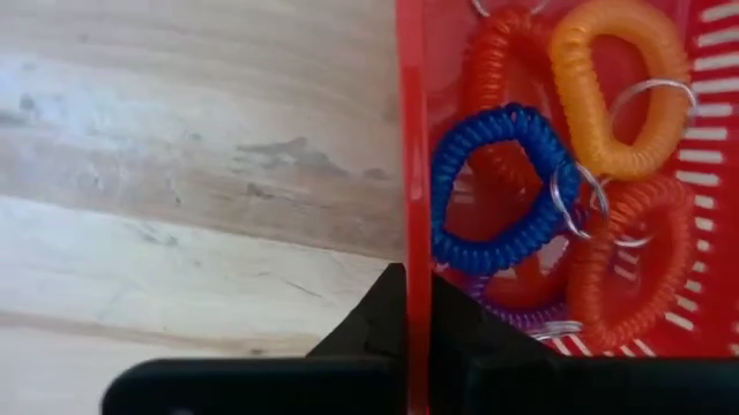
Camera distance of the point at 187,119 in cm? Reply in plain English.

Around 12.5 cm.

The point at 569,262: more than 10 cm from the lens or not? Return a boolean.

true

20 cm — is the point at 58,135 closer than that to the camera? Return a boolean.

true

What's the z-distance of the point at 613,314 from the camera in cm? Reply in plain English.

13.5 cm from the camera.

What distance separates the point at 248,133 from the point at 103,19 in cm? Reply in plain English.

roughly 5.7 cm

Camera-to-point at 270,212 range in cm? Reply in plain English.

Depth: 13.2 cm.

